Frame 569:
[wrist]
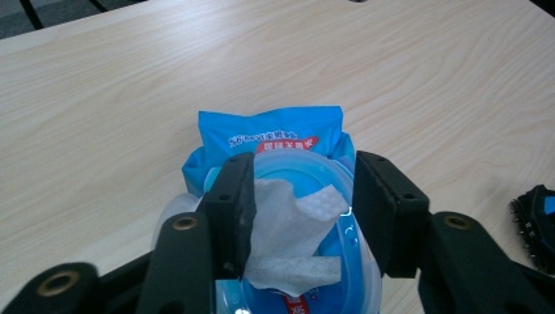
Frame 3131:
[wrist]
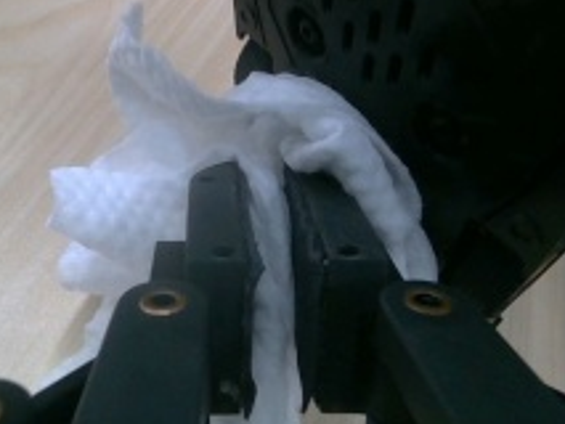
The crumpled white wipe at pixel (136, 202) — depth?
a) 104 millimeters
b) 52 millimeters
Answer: a) 104 millimeters
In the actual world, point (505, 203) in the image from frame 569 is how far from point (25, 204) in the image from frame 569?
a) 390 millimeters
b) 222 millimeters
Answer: a) 390 millimeters
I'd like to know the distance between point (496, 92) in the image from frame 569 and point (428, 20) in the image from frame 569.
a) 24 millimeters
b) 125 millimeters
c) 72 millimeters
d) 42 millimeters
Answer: b) 125 millimeters
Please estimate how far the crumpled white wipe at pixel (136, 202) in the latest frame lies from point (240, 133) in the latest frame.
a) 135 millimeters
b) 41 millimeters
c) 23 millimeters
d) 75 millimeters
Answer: c) 23 millimeters
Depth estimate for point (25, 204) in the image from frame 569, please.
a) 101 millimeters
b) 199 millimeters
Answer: b) 199 millimeters
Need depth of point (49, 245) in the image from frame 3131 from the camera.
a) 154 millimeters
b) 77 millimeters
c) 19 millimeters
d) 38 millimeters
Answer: a) 154 millimeters
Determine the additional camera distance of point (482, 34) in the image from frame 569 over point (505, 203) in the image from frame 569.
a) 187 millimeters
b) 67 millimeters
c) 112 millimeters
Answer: c) 112 millimeters
